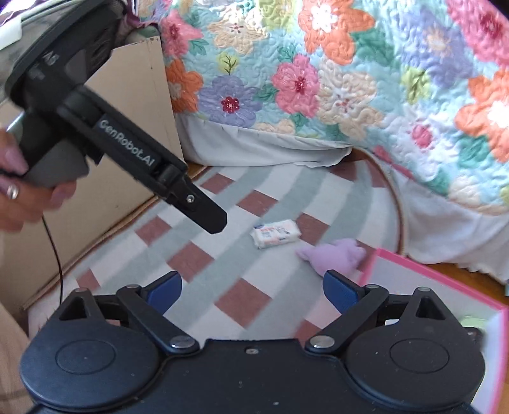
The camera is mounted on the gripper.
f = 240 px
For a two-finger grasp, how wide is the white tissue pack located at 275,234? Approx. 47 mm
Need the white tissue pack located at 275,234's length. Approx. 91 mm
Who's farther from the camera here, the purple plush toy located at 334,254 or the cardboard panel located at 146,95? The cardboard panel
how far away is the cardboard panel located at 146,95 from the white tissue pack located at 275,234 Approx. 418 mm
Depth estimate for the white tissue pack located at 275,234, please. Approx. 446 mm
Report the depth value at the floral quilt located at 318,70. Approx. 379 mm
